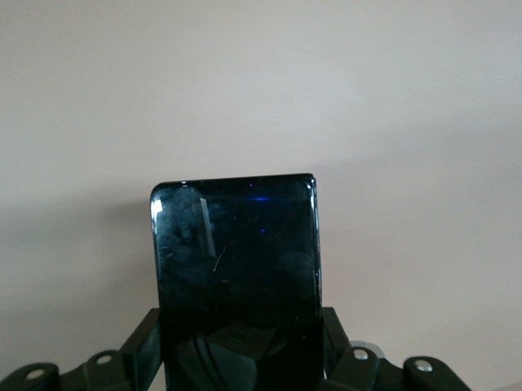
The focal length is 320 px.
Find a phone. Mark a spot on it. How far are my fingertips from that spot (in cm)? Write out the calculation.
Where the fingertips would meet: pixel (243, 318), depth ≈ 16.4 cm
Phone: pixel (236, 239), depth ≈ 13.6 cm
Ahead = object depth - fingertip depth = 13.6 - 16.4 = -2.8 cm
Right of the fingertips ≈ -0.1 cm
Down from the fingertips ≈ -4.5 cm
Straight-line distance = sqrt(ahead^2 + right^2 + down^2) = sqrt((-2.8)^2 + (-0.1)^2 + (-4.5)^2) = 5.3 cm
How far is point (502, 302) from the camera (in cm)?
30.8
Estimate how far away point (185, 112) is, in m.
0.23
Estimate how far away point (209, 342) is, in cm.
13.8
